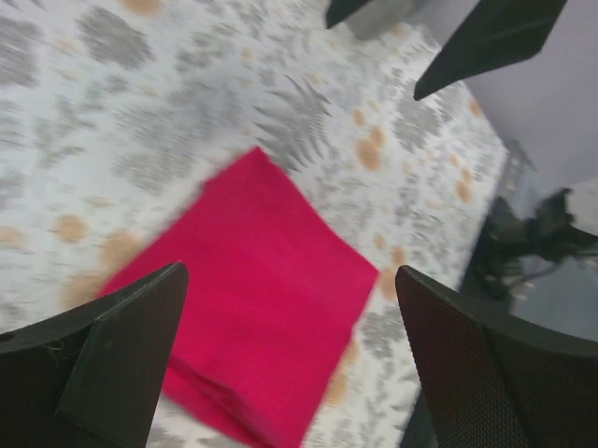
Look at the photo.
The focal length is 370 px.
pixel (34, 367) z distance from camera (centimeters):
6.4
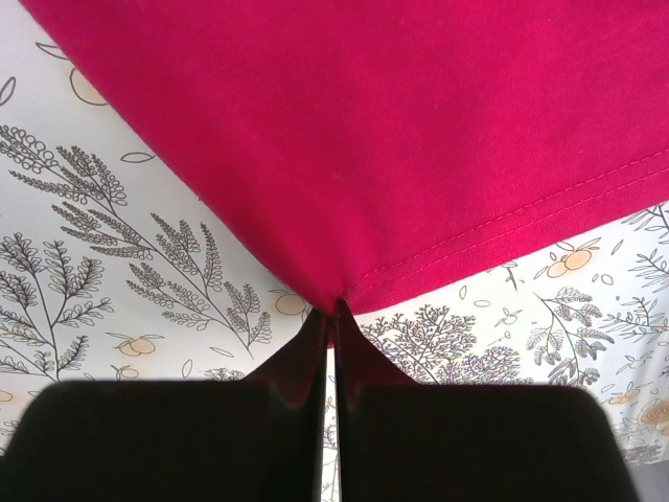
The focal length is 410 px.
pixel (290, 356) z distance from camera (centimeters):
9.2
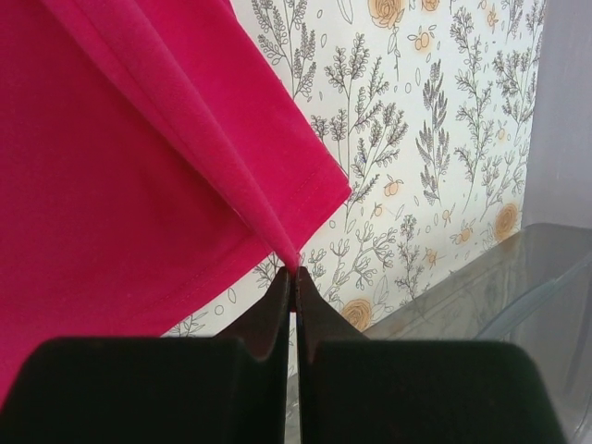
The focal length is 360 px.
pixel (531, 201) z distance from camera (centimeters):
38.2
